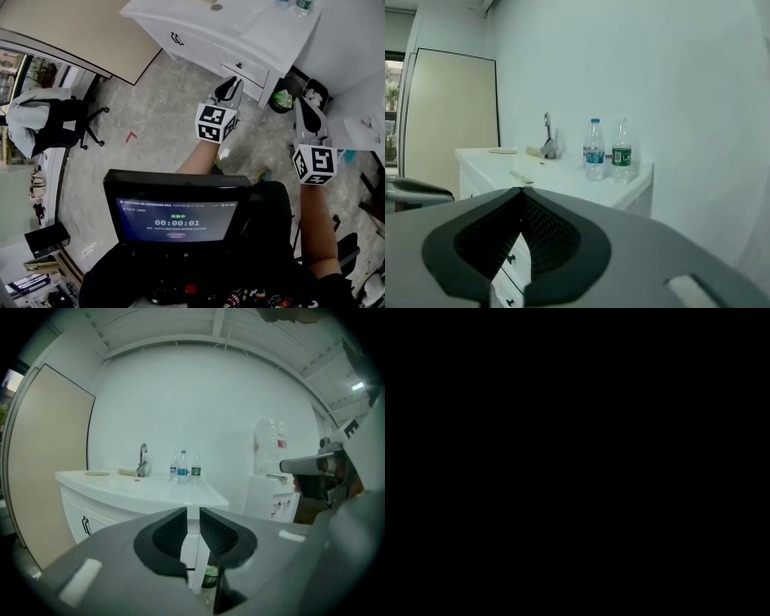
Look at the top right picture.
When you look at this photo, can you tell me which of the two, pixel x=641, y=50 or pixel x=386, y=67, is positioned farther away from the camera that took it? Use a full sentence. Depth comparison of pixel x=641, y=50 and pixel x=386, y=67: the farther is pixel x=386, y=67.
checking depth order, pixel x=574, y=79 or pixel x=654, y=96 nearer the camera? Use a full sentence. Weighing pixel x=574, y=79 against pixel x=654, y=96 for camera distance, the nearer is pixel x=654, y=96.
In this picture, how far from the camera is pixel x=450, y=65? Use a full sentence. The z-distance from the camera to pixel x=450, y=65 is 1.028m.
what is distance of pixel x=641, y=51 to the camera
Use a full sentence. As far as I can tell, pixel x=641, y=51 is 0.551m from the camera.
